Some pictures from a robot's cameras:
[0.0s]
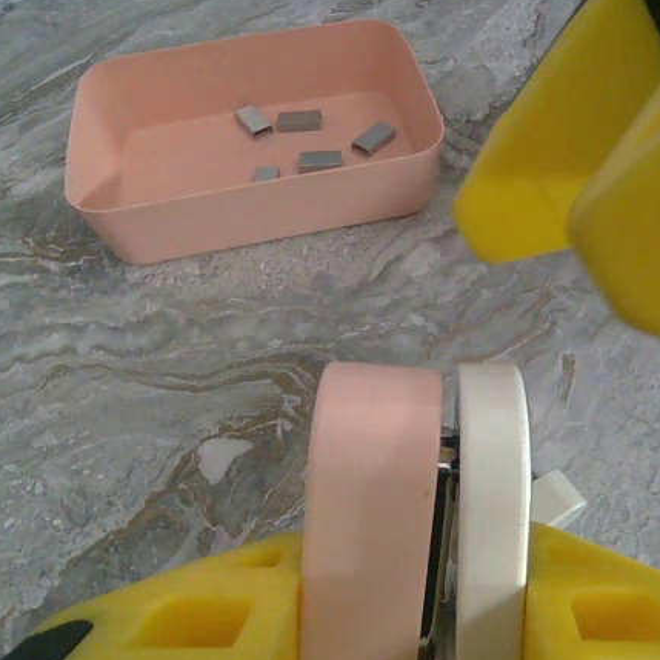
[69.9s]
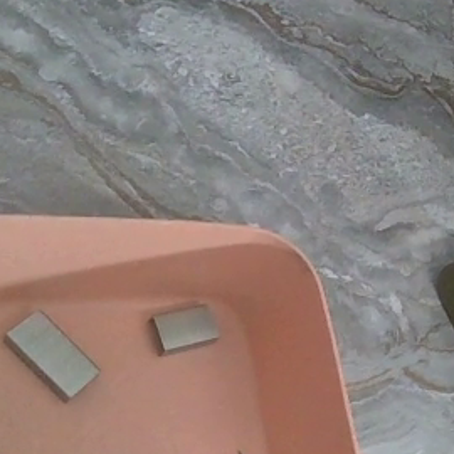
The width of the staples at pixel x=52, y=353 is 13 mm.
